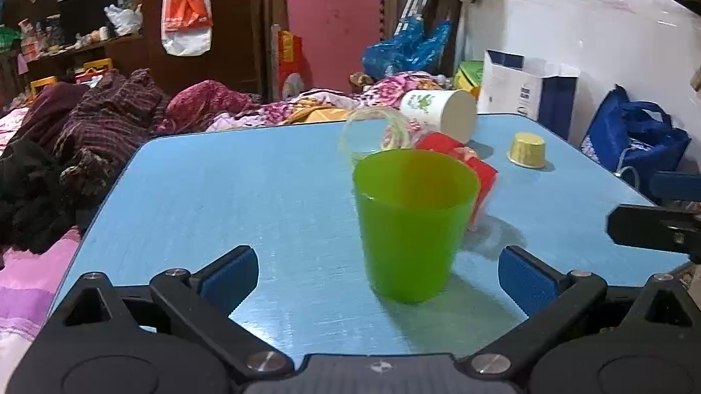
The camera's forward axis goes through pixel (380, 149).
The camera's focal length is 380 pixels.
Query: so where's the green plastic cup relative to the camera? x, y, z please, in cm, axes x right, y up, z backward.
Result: (1.8, -3.3, -19.8)
